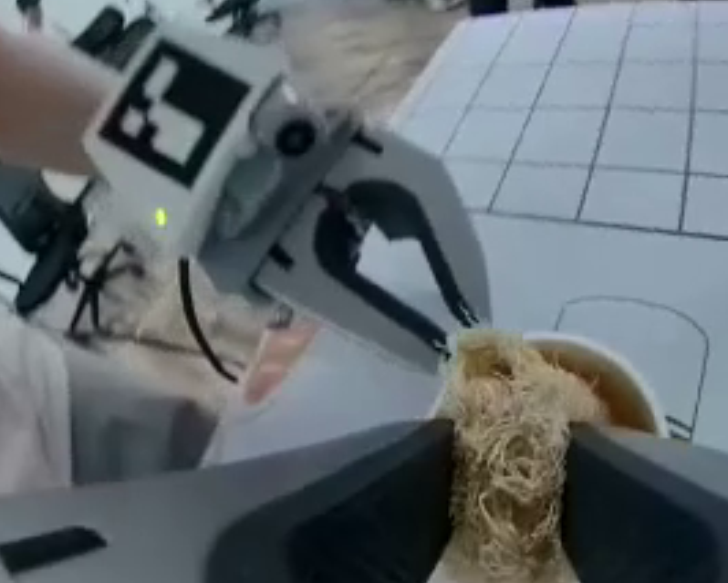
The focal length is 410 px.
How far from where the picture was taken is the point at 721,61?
0.753 feet

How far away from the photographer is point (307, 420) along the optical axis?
1.018ft

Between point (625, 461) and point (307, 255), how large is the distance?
15.4 cm

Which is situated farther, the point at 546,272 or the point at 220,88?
the point at 546,272

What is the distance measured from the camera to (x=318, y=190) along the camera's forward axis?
0.656 feet

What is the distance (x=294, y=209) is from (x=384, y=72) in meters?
2.459

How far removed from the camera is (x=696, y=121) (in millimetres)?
225

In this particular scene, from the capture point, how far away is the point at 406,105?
44.2 centimetres

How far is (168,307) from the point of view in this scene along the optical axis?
223.5 cm

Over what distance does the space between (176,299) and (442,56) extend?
2.085m

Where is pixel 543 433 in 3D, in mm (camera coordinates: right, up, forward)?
(44, -39, 99)

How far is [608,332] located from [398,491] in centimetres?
17.9

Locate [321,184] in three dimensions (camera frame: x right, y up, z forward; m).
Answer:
(-0.021, 0.050, 0.199)

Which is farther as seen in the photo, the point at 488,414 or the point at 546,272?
the point at 546,272

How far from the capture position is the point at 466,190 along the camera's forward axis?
328mm

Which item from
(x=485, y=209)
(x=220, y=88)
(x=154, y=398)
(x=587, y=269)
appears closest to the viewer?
(x=220, y=88)

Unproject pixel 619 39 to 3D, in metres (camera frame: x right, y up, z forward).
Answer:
(0.241, 0.254, 0.309)

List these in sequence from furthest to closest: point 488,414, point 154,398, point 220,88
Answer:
point 154,398 > point 220,88 > point 488,414

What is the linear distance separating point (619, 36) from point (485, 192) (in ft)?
0.767

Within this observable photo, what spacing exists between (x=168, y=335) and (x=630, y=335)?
2.213m

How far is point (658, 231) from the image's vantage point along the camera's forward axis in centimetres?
21.5

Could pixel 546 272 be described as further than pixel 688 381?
Yes

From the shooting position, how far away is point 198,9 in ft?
13.333
